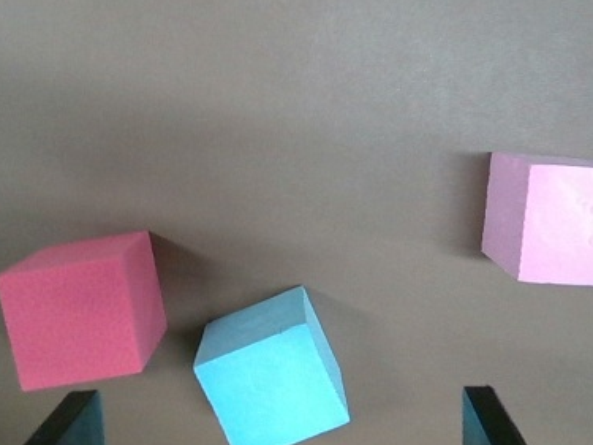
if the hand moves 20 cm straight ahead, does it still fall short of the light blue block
no
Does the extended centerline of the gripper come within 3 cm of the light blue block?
no
